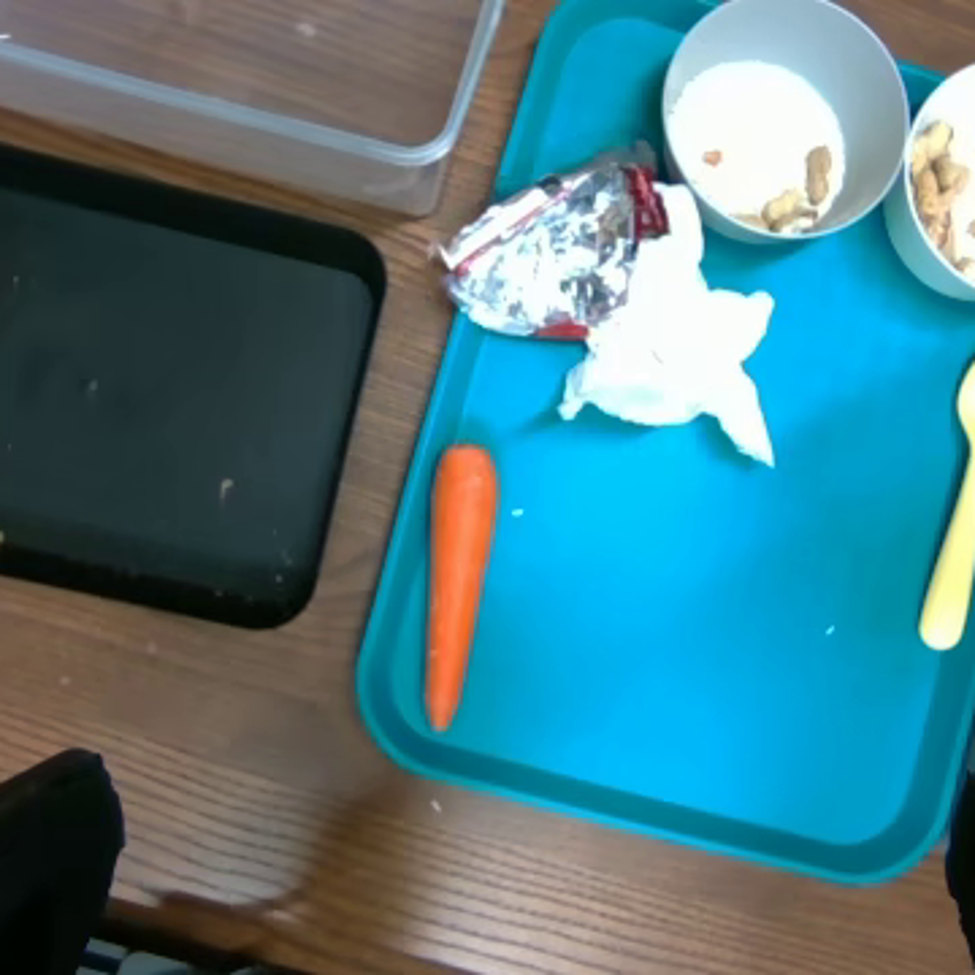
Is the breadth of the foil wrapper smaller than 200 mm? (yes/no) Yes
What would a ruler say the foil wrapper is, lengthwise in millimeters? 104
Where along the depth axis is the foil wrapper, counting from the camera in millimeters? 413
